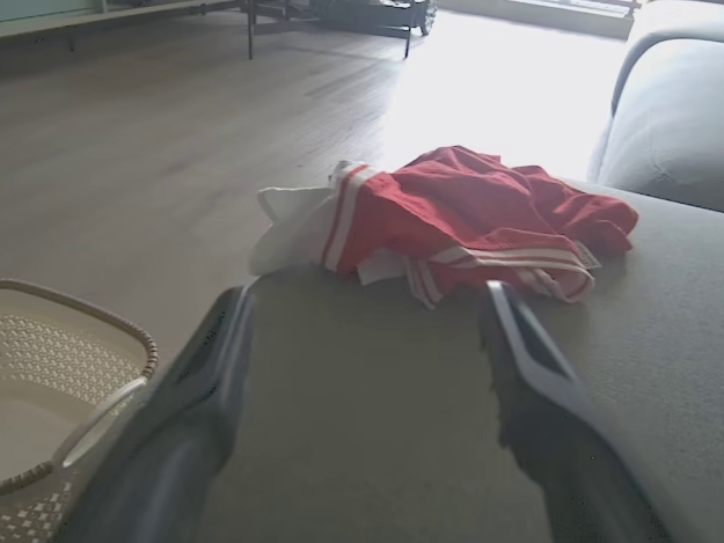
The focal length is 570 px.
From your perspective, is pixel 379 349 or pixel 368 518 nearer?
pixel 368 518

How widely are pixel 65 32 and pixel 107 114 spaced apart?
3.052ft

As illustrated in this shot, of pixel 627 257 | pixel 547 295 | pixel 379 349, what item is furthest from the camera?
pixel 627 257

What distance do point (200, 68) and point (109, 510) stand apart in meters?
2.25

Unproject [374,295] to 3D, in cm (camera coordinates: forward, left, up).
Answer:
(36.2, -0.9, -1.5)

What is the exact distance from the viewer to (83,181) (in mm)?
1276

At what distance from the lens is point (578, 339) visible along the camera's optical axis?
1.068ft

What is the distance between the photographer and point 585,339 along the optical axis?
1.069 ft

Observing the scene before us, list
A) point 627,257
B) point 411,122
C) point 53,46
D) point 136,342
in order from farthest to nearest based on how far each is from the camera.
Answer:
point 53,46, point 411,122, point 136,342, point 627,257

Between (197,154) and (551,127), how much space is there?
119.0cm

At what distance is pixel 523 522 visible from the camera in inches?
9.49

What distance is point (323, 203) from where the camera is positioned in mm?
360

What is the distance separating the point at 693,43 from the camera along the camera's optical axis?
1.41 meters

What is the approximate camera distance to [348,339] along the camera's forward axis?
32.9cm

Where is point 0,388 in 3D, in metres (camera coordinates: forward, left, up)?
(0.735, 0.469, -0.152)

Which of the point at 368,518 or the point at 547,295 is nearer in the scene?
the point at 368,518

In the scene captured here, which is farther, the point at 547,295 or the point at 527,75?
the point at 527,75

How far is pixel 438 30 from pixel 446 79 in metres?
1.04

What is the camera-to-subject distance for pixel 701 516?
0.24 metres

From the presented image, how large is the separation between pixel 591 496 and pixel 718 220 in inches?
19.94

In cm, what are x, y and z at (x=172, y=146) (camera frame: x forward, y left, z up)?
(147.8, 49.6, 32.9)

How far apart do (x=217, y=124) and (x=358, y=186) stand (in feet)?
4.64

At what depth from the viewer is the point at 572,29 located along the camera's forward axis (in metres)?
3.57
